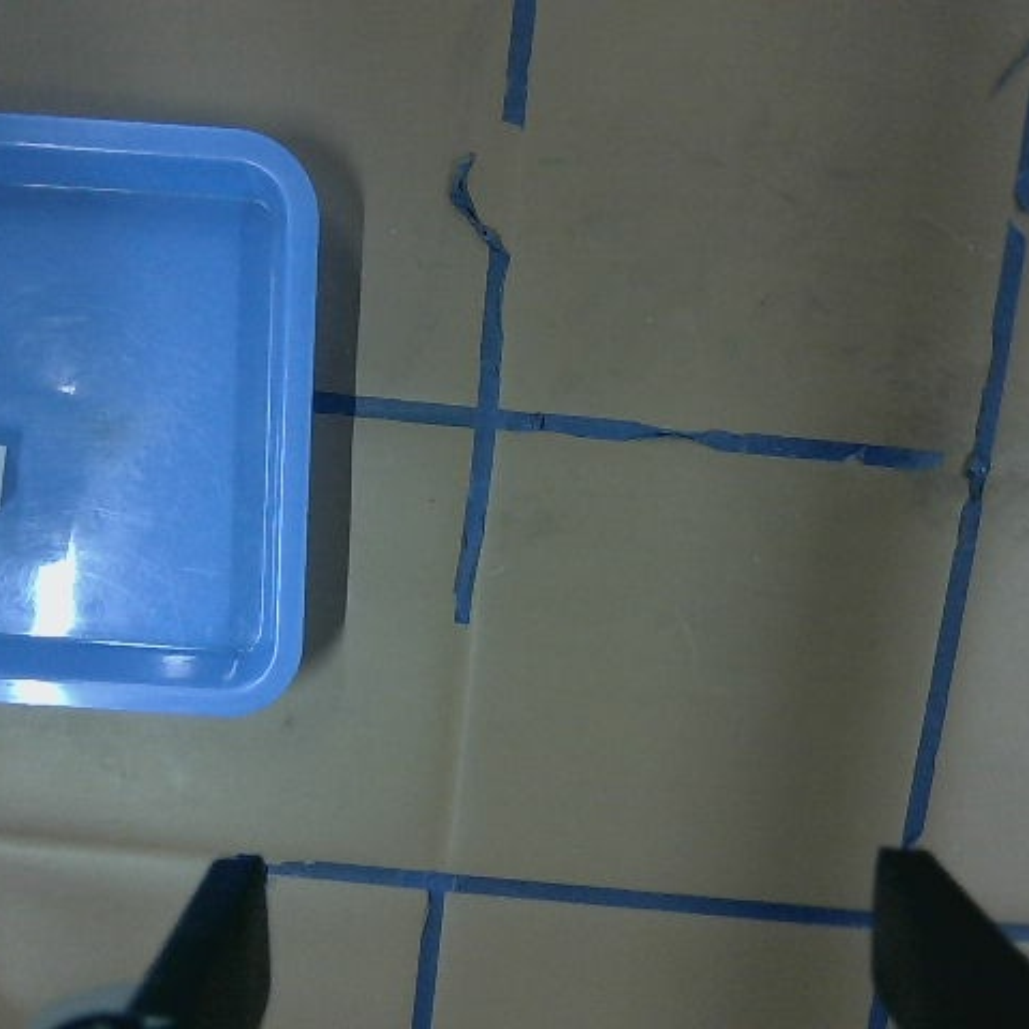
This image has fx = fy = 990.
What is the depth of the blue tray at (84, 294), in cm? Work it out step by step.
True size ≈ 26.2 cm
Opposite edges: (38, 702), (61, 119)
Size in the image = √((61 − 38)² + (702 − 119)²) = 583 px
Depth = focal length × true size / size in the image = 990 × 26.2 / 583 = 44.5 cm
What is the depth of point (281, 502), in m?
0.449
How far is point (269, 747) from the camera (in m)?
0.498
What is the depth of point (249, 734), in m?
0.497
